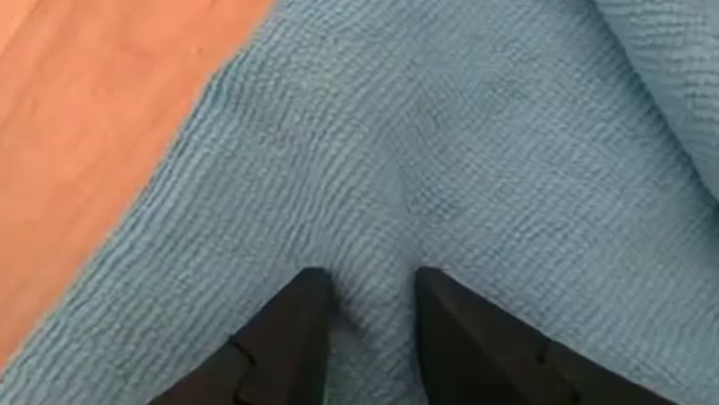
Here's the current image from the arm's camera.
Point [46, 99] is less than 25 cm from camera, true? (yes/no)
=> Yes.
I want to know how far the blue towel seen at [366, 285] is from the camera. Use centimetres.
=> 10.1 cm.
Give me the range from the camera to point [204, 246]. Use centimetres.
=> 10.0 cm.
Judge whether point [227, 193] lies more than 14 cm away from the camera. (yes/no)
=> No.
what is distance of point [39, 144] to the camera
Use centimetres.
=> 11.1 cm.
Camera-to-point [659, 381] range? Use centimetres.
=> 10.8 cm.
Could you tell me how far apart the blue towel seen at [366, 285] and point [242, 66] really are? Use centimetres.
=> 4.6 cm.
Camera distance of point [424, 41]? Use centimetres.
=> 11.2 cm.
